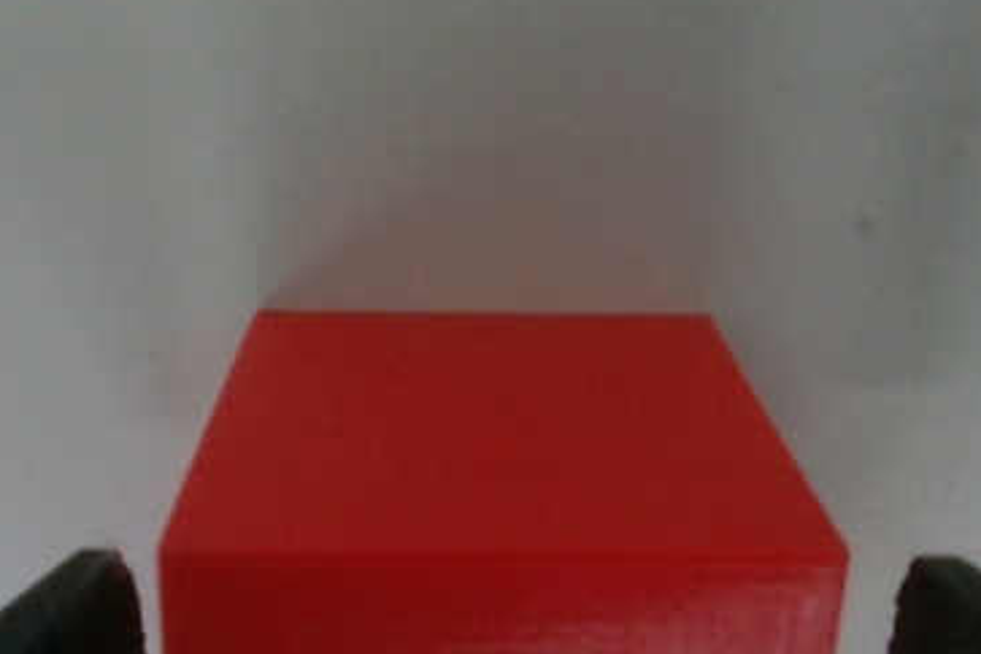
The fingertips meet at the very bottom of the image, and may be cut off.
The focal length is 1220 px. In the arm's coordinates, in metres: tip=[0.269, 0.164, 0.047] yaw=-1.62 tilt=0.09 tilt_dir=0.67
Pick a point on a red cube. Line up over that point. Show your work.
Red cube: pixel (504, 541)
Spot straight below the gripper: (518, 643)
Error right in the picture ≈ -0.001 m
Error up in the picture ≈ 0.019 m
Picture right, in the arm's axes = (cos(yaw), sin(yaw)) = (cos(-1.62), sin(-1.62)) = (-0.049, -0.999)
Picture up, in the arm's axes = (-sin(yaw), cos(yaw)) = (0.999, -0.049)
Move = error right × picture right + error up × picture up = -0.001 × (-0.049, -0.999) + 0.019 × (0.999, -0.049) = (0.019, 0.000) m
Goal = tip + move = (0.269, 0.164) + (0.019, 0.000) = (0.288, 0.164) m
Length of the move = √(0.019² + 0.000²) = 0.019 m
Lined up already (within 0.02 m)? 0.019 < 0.02, so yes
